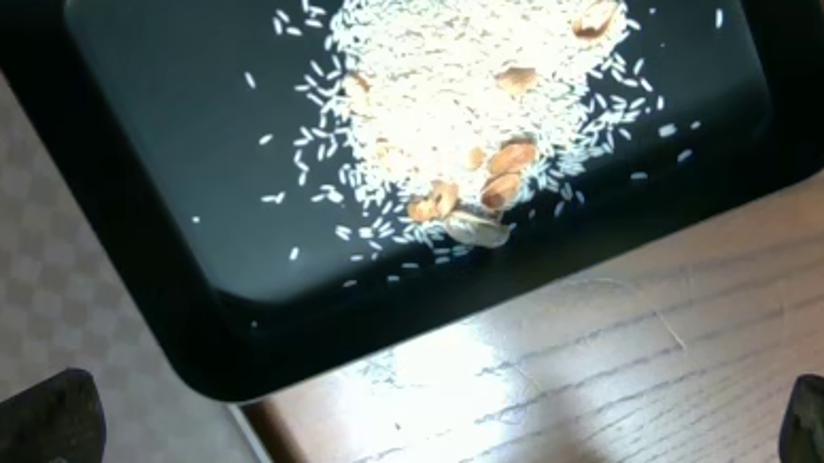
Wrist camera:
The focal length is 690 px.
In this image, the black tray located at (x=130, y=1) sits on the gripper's left.
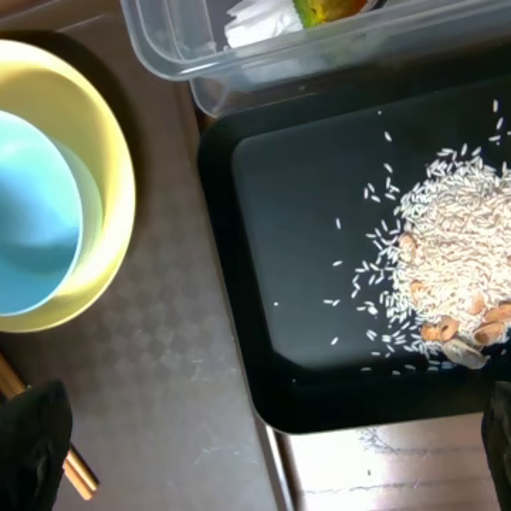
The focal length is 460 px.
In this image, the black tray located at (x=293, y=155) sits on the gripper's right.
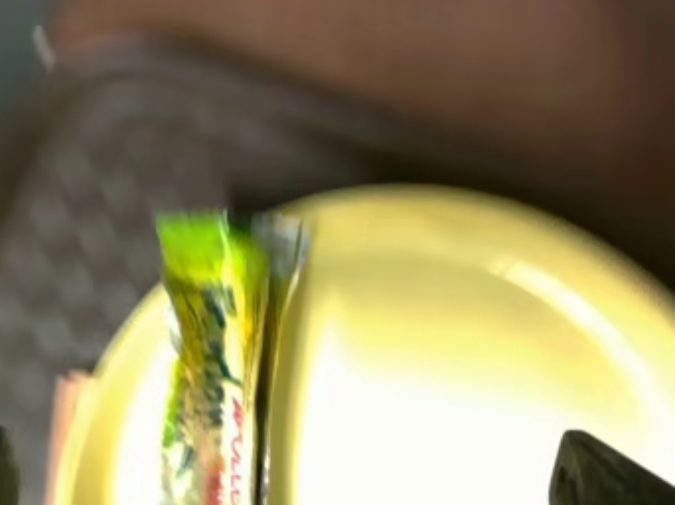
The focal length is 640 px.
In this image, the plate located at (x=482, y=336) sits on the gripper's right.
